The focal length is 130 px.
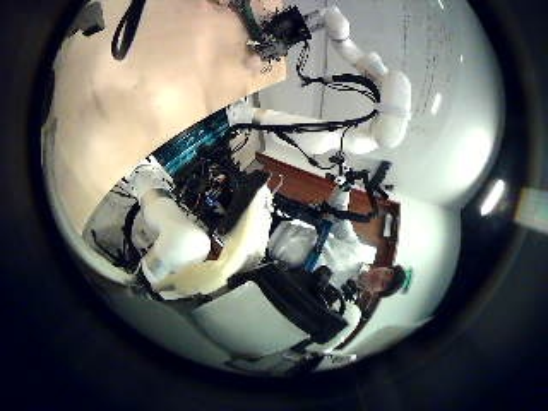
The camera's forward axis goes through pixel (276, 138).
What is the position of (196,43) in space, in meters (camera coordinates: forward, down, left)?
(0.282, -0.277, 0.232)

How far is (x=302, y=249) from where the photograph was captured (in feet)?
1.612

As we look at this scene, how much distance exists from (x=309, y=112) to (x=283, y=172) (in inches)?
39.91

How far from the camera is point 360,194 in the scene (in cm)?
157.9

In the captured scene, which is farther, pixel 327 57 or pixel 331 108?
pixel 331 108

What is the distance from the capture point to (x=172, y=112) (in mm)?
295

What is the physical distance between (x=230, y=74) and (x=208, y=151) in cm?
30.8

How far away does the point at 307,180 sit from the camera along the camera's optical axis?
1.853 meters

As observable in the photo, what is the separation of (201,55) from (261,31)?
0.272 m

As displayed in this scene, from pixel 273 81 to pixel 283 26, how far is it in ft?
1.075

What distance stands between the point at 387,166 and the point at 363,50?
4.184 feet

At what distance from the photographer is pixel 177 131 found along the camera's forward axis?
1.053 feet

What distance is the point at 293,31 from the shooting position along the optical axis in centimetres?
39.7

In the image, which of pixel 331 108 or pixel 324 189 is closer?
pixel 331 108

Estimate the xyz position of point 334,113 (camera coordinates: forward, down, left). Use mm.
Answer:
(1193, -245, -575)

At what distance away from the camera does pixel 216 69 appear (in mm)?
376

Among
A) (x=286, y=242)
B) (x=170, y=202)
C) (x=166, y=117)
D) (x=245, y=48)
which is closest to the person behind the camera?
(x=170, y=202)

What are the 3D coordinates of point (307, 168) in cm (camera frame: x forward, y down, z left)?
(183.3, 43.2, -45.6)

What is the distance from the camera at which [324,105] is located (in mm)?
1202

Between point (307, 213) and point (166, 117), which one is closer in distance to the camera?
point (166, 117)

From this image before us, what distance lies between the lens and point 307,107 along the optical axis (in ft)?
4.317

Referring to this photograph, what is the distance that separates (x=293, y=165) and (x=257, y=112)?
1560mm

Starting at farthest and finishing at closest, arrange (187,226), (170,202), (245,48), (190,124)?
1. (245,48)
2. (190,124)
3. (170,202)
4. (187,226)
